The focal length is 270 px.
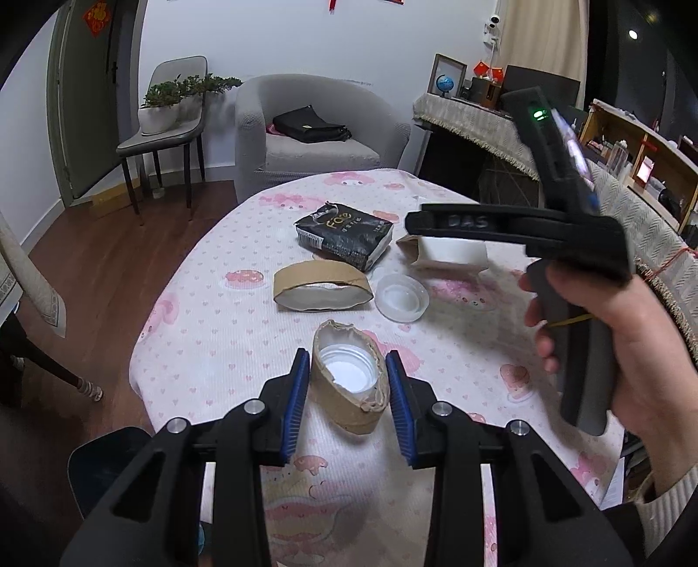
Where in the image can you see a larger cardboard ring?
(323, 286)

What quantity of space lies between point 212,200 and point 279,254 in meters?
1.324

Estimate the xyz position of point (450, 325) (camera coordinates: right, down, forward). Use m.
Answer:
(0.079, 0.028, 0.193)

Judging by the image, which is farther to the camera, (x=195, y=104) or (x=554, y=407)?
(x=195, y=104)

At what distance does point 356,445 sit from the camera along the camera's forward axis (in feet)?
0.399

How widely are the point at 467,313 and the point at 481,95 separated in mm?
1759

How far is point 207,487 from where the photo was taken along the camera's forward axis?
0.286 ft

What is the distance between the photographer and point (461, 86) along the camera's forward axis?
126.4 centimetres

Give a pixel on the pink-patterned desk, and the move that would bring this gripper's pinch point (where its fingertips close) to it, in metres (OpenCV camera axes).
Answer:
(210, 332), offset (-0.087, -0.007, 0.024)

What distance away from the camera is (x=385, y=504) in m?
0.099

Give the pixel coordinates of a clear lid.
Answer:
(402, 297)

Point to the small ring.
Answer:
(349, 393)

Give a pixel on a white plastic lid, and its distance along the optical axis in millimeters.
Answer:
(347, 367), 128 millimeters

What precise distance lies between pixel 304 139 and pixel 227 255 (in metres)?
1.011

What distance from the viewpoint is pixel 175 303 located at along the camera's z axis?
16.6 centimetres

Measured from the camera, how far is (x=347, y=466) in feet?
0.371

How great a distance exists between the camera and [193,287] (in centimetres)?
17.7

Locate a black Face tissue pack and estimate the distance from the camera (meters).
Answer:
(345, 236), 0.212 meters

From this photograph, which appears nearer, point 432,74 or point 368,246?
point 368,246

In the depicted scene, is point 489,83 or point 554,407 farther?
point 489,83

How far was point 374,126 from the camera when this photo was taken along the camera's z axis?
1029 mm

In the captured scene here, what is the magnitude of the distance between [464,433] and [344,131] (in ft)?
4.290

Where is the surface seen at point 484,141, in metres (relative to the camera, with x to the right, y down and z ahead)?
(0.625, -0.670, 0.961)
